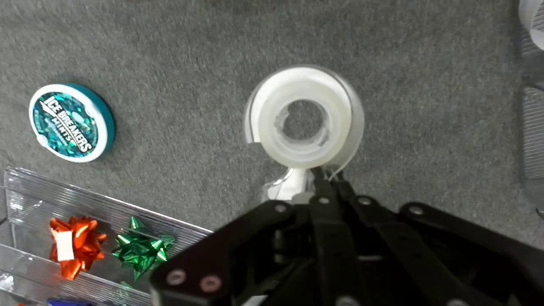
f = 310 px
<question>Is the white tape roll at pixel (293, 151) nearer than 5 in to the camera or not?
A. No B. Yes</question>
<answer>A. No</answer>
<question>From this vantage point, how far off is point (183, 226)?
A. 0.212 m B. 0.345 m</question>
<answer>B. 0.345 m</answer>
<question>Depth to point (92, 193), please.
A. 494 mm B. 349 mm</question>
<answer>B. 349 mm</answer>
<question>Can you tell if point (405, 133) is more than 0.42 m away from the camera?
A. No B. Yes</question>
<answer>A. No</answer>
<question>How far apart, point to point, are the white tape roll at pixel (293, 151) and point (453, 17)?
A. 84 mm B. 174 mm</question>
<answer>B. 174 mm</answer>
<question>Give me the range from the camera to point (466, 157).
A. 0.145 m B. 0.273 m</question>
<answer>B. 0.273 m</answer>
